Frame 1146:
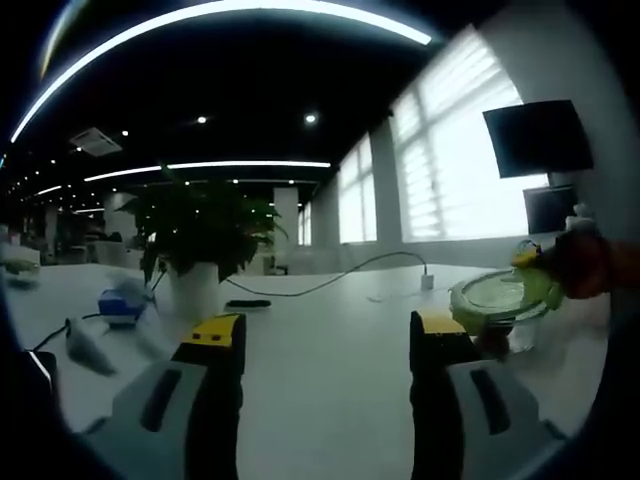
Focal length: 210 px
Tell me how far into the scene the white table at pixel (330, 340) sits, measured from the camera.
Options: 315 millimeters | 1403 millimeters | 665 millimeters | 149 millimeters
315 millimeters
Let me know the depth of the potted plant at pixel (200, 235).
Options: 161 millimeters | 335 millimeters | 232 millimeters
335 millimeters
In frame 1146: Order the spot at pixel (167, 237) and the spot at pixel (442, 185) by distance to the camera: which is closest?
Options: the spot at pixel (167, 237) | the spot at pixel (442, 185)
the spot at pixel (167, 237)
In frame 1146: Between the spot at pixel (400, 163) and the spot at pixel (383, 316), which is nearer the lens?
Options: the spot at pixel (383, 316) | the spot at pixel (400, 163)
the spot at pixel (383, 316)
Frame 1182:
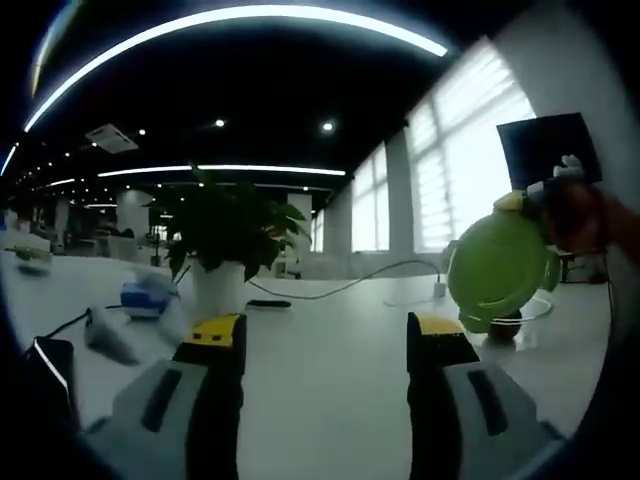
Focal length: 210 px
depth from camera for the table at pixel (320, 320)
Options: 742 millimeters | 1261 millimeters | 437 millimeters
437 millimeters
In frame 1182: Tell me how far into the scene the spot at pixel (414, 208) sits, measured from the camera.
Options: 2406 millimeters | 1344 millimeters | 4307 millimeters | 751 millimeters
2406 millimeters
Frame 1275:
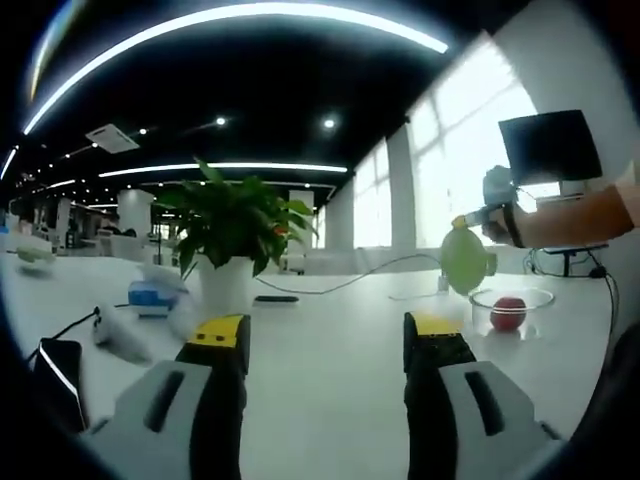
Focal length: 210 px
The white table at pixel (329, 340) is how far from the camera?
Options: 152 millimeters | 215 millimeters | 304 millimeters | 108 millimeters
304 millimeters
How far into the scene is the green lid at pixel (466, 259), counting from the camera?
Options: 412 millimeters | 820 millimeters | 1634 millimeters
412 millimeters
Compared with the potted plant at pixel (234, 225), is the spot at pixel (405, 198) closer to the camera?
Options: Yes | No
No
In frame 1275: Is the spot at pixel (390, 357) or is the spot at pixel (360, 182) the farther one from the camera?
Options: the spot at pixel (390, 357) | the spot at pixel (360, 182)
the spot at pixel (360, 182)
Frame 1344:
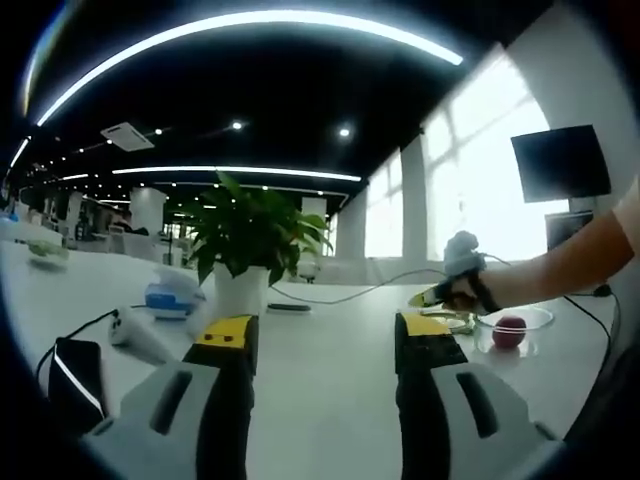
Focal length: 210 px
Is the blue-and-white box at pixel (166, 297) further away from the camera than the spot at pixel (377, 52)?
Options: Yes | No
No
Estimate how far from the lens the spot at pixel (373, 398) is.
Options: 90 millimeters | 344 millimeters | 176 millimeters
176 millimeters
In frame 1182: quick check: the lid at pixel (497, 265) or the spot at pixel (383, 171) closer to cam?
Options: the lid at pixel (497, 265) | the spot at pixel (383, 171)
the lid at pixel (497, 265)
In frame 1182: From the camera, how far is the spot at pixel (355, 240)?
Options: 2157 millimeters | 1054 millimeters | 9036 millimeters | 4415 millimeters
4415 millimeters
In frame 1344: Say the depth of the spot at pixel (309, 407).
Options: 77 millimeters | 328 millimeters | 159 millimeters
159 millimeters
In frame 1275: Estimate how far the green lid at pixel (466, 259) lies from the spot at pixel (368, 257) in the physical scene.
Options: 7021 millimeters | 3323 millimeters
3323 millimeters
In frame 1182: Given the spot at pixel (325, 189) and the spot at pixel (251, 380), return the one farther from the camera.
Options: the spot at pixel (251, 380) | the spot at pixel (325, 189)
the spot at pixel (325, 189)
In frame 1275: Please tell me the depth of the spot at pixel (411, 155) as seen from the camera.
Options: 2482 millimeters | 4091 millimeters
2482 millimeters
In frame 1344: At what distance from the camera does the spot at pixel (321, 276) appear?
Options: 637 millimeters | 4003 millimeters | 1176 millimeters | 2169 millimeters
2169 millimeters
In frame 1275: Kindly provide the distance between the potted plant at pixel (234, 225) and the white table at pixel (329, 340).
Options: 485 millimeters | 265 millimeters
265 millimeters
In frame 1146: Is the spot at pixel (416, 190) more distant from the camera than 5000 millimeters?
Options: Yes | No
No
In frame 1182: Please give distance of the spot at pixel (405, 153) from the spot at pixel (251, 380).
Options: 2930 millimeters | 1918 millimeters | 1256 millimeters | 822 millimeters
2930 millimeters
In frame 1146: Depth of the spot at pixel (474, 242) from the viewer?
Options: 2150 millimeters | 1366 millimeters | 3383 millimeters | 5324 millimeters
1366 millimeters
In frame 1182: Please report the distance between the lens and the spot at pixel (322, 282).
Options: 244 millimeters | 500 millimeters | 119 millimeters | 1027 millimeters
1027 millimeters
